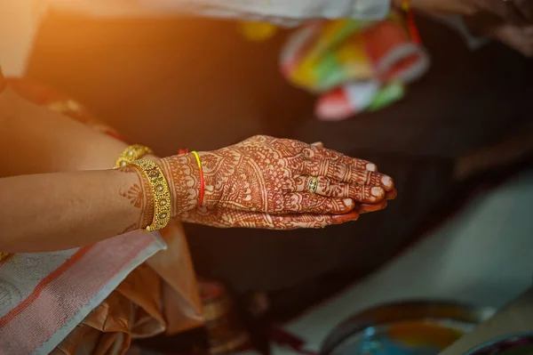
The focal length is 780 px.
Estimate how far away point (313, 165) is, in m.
0.688
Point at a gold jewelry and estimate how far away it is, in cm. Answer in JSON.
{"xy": [157, 193], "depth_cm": 65.0}
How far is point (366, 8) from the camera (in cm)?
83.8
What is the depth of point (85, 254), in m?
0.712
